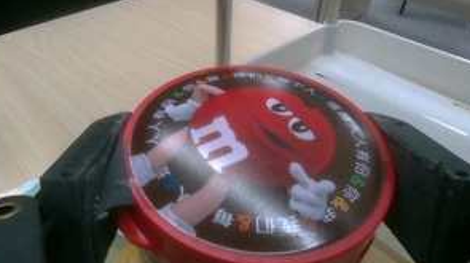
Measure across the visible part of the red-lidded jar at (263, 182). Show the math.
Physical span: about 5.7 cm
Endpoints: (131, 182), (392, 182)
Span in pixels = 392 - 131 = 261 px
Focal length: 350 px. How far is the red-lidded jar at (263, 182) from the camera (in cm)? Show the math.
Distance = focal length * physical span / span in pixels = 350 * 5.7 / 261 = 7.6 cm
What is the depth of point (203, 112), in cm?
8.9
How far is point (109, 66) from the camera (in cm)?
44.1
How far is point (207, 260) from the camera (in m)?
0.062
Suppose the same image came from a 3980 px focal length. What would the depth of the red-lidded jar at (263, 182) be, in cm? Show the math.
Distance = focal length * physical span / span in pixels = 3980 * 5.7 / 261 = 86.9 cm
